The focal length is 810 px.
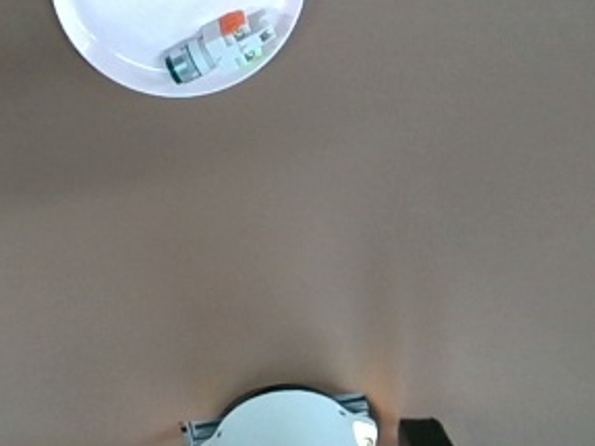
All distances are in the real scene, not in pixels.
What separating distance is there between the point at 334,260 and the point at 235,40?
0.24m

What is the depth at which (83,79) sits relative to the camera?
1.974 feet

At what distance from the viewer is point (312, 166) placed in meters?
0.68

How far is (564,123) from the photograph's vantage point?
69.3 cm

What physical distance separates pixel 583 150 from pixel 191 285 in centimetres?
36.0

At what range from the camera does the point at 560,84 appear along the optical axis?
0.67 m

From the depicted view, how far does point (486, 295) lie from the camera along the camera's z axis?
0.78 m

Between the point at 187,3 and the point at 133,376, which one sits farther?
the point at 133,376

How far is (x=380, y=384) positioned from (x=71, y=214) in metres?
0.36

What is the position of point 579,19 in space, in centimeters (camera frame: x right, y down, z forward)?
(22.1, -16.1, 64.1)

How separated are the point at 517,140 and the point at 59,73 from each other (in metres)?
0.38

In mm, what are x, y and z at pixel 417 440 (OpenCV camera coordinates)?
(21, 38, 147)

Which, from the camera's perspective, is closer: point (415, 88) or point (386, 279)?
point (415, 88)

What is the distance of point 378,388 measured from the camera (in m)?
0.83

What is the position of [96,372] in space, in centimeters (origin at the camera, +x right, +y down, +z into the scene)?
(-19.2, 14.1, 76.4)

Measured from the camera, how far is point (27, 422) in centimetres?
78.7

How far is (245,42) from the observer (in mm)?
571

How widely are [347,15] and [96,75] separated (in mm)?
198

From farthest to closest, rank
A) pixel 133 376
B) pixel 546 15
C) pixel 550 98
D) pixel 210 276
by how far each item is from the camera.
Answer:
1. pixel 133 376
2. pixel 210 276
3. pixel 550 98
4. pixel 546 15

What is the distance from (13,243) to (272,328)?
25.1 cm

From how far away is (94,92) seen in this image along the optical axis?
60.9 centimetres

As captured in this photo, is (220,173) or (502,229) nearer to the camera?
(220,173)

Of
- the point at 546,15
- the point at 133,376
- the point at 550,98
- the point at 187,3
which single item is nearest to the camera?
the point at 187,3
